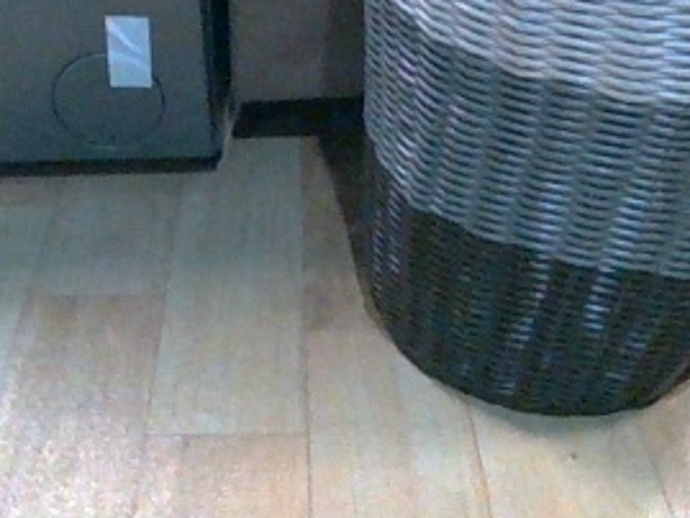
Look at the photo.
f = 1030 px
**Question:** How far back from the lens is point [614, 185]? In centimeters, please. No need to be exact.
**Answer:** 67cm

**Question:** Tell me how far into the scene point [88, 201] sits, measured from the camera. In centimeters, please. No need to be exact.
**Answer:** 102cm

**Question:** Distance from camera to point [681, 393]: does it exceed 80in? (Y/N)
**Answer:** N

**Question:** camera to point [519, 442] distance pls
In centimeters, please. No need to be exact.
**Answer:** 81cm

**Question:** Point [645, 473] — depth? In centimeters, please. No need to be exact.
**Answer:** 79cm

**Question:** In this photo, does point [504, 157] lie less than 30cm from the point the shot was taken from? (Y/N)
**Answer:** N

